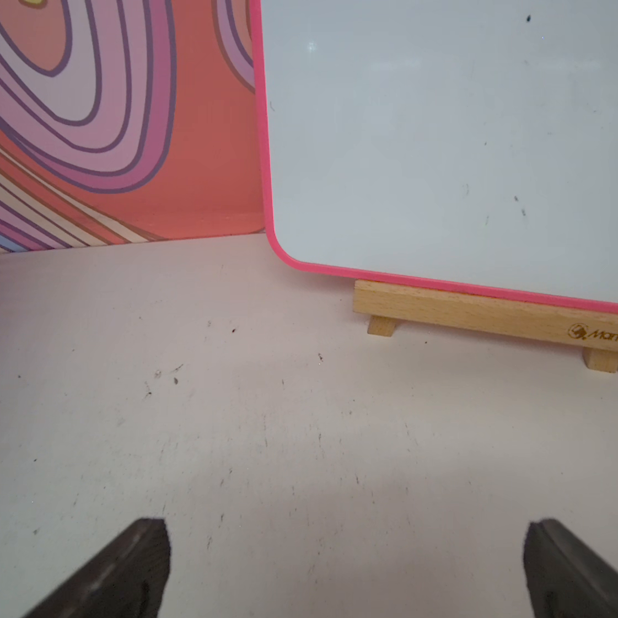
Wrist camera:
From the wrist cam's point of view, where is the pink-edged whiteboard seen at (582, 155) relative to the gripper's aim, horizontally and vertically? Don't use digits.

Right by twelve centimetres, then up by eight centimetres.

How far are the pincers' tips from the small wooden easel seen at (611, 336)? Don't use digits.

Twenty-one centimetres.

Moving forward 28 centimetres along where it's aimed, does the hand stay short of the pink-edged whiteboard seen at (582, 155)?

No.

